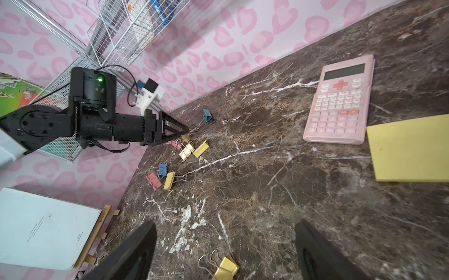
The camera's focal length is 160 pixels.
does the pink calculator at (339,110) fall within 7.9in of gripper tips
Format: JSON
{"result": false}

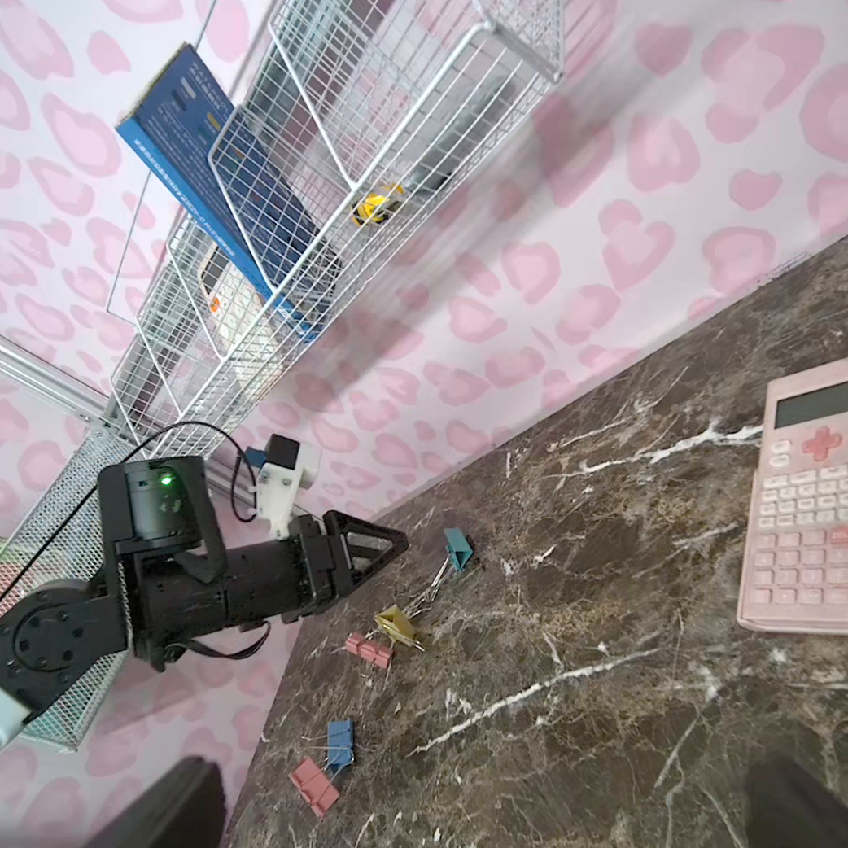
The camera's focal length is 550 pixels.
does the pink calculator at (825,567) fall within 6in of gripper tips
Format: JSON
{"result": false}

